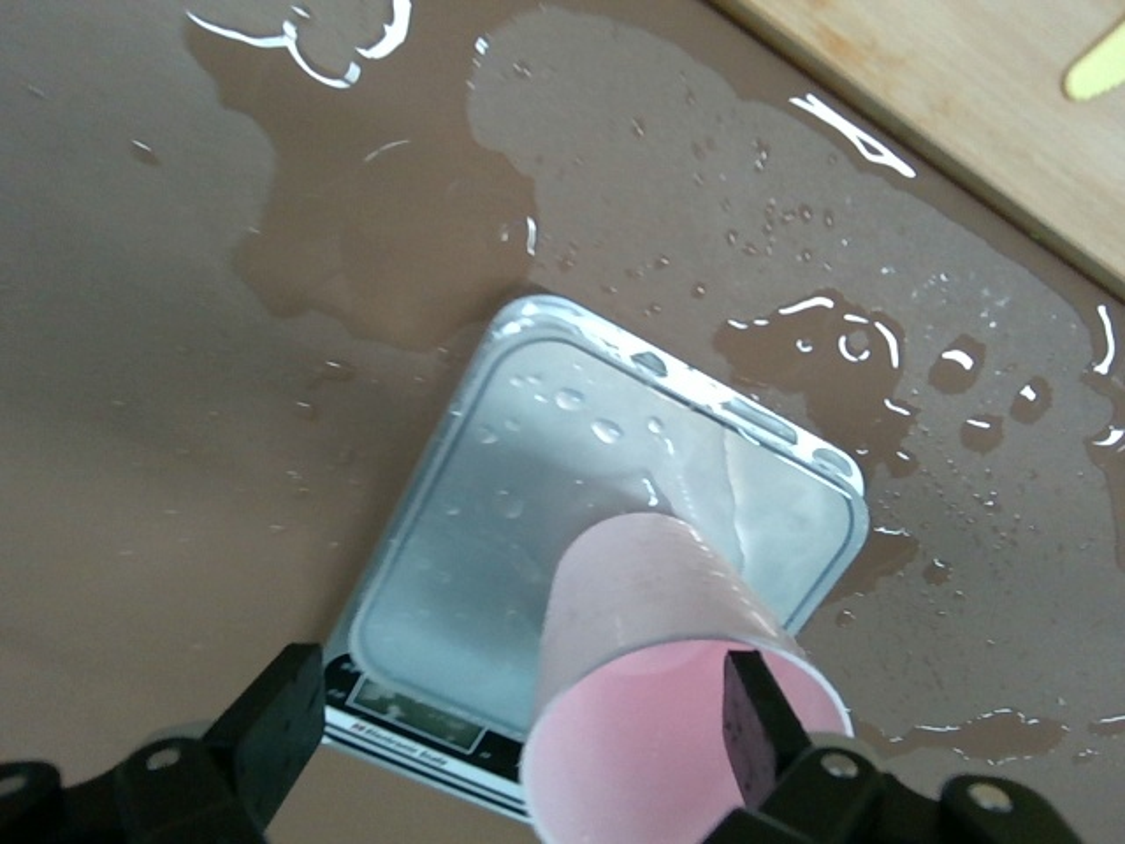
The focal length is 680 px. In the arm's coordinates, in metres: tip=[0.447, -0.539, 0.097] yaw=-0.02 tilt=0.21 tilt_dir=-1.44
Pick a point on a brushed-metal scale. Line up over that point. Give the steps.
Brushed-metal scale: pixel (526, 526)
Where the gripper would land: (525, 687)
Error right in the image ≈ 0.000 m
Error up in the image ≈ 0.011 m
Image right, in the arm's axes = (cos(yaw), sin(yaw)) = (cos(-0.02), sin(-0.02)) = (1.000, -0.020)
Image up, in the arm's axes = (-sin(yaw), cos(yaw)) = (0.020, 1.000)
Move = error right · image right + error up · image up = 0.000 · (1.000, -0.020) + 0.011 · (0.020, 1.000) = (0.000, 0.011) m
Goal = tip + move = (0.447, -0.539) + (0.000, 0.011) = (0.447, -0.528) m
Distance to move = √(0.000² + 0.011²) = 0.011 m
Already lined up (within 0.02 m)? 0.011 < 0.02, so yes
